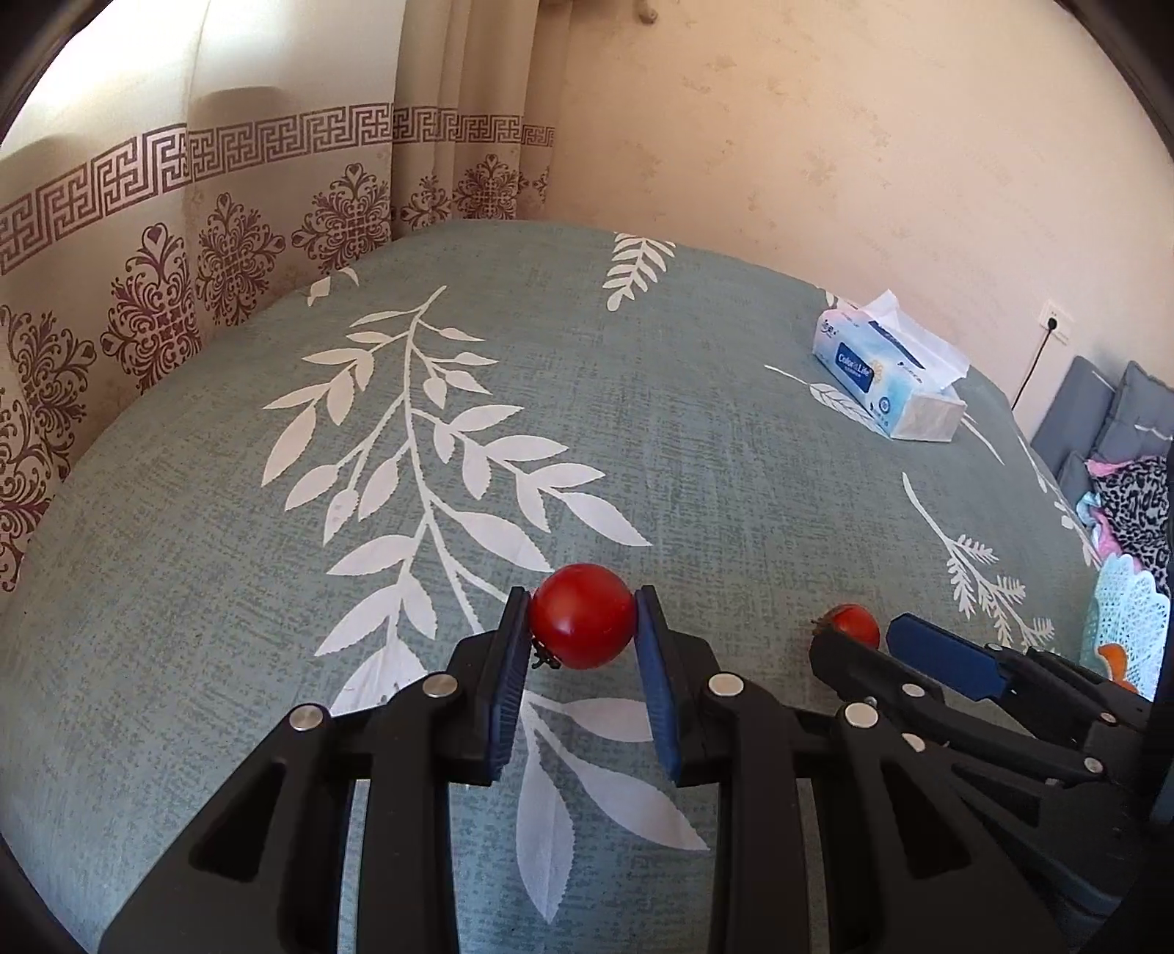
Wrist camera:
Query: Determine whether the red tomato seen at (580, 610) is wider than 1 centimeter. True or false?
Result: True.
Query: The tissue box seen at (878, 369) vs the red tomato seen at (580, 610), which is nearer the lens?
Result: The red tomato.
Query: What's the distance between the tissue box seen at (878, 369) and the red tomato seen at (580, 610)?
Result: 11.8 inches.
